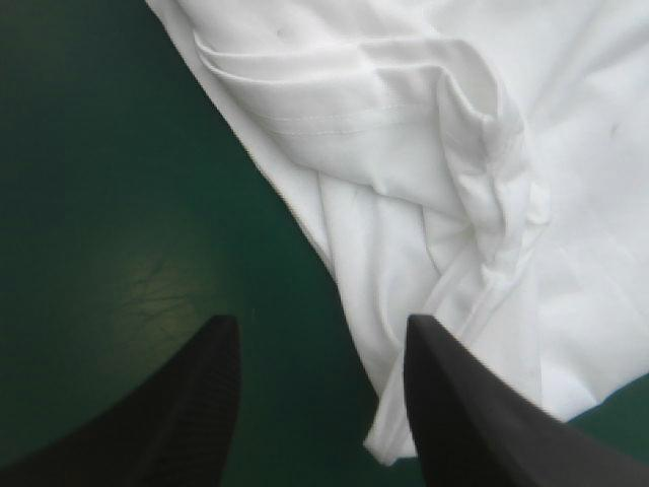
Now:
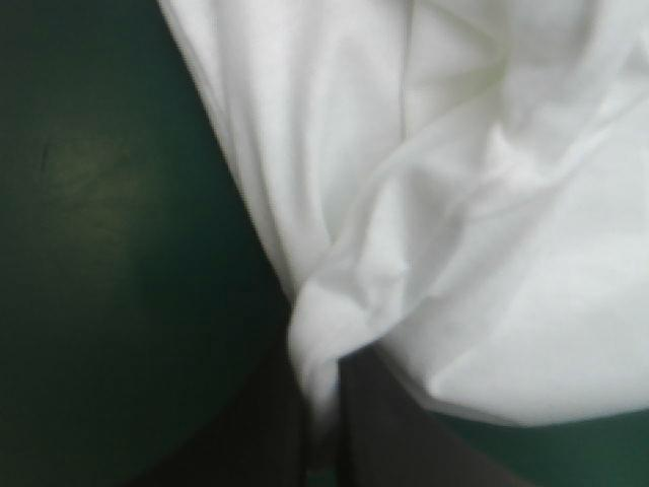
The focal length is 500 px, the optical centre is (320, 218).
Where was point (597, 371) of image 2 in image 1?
[576, 372]
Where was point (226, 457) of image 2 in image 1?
on the gripper
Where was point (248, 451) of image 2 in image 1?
on the gripper
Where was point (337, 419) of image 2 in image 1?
on the gripper
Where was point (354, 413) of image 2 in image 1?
on the gripper
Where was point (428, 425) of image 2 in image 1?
on the gripper
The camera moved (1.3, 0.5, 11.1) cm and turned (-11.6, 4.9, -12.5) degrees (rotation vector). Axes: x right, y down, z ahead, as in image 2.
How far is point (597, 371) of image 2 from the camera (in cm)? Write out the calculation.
Same point in image 1: (576, 372)
Lens distortion: small
Corrected for the turn = (576, 372) rotated by (11.6, -4.9, 12.5) degrees = (489, 306)
Parallax in x = 489 - 597 = -108 px
Pixels from centre = 489 - 320 = 169 px
Depth = (focal length * move right - pixels from centre * move ahead) / parallax = (500 * 1.3 - 169 * 11.1) / (-108) = (650 - 1875.9) / (-108) = -1225.9 / (-108) = 11.4 cm
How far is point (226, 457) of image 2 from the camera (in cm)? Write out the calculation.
Same point in image 1: it moves with the camera, so can't triangulate
Depth: about 6.4 cm
